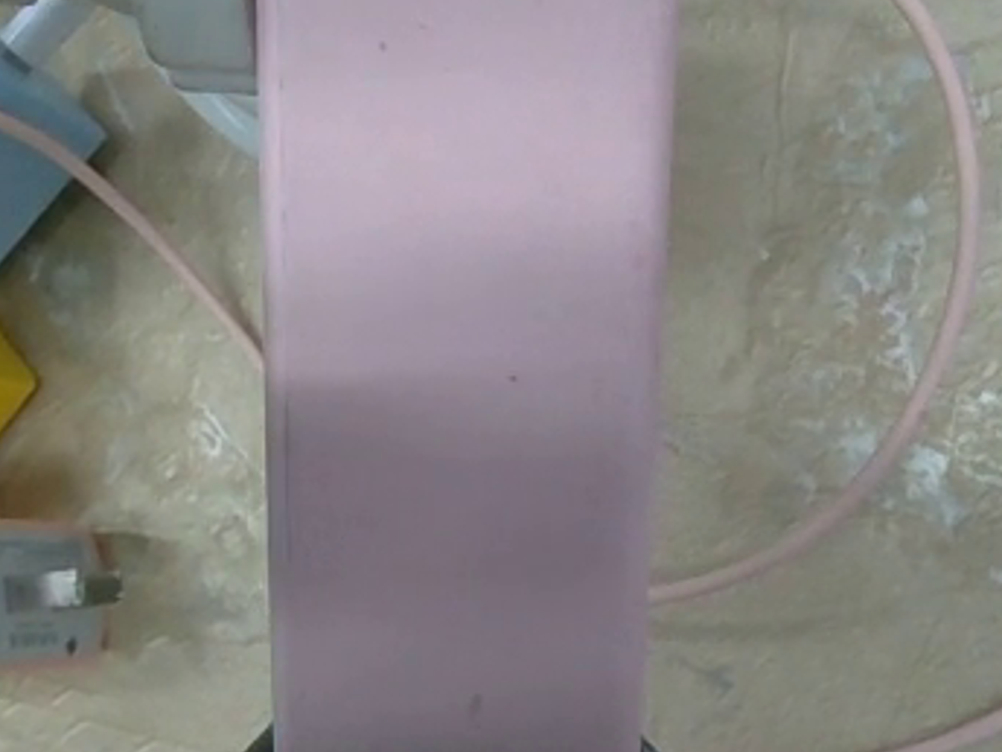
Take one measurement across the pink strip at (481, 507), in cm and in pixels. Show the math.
Physical size: about 2.6 cm
Edge pixels: (272, 507), (648, 507)
Apparent size = 648 - 272 = 376 px
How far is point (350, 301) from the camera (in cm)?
8.4
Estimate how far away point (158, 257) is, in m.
0.247
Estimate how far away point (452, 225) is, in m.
0.083
